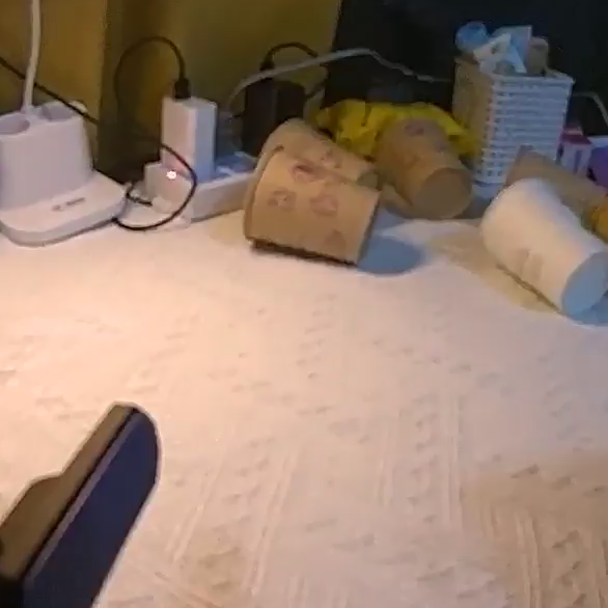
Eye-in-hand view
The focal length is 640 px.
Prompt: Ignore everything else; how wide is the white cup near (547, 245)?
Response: around 6.4 centimeters

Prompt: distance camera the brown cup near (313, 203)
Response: around 42.7 centimeters

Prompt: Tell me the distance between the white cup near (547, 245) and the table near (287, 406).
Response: around 21.8 centimeters

